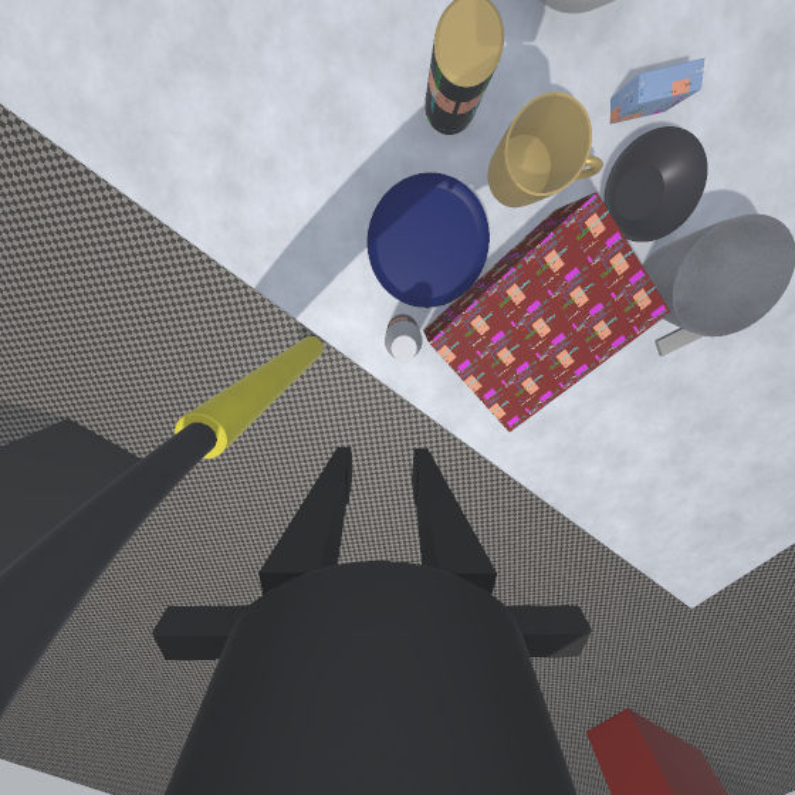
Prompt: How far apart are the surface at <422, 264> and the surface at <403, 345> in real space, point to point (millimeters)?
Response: 172

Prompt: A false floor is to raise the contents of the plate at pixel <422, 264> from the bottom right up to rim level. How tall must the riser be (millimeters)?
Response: 11

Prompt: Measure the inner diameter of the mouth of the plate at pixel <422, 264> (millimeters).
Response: 172

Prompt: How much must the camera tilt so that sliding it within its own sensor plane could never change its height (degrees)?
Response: 20

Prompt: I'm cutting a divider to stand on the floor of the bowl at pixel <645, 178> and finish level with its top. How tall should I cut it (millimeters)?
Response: 29

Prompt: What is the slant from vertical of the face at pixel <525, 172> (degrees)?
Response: 90

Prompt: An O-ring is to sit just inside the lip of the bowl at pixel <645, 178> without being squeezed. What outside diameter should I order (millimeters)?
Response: 123

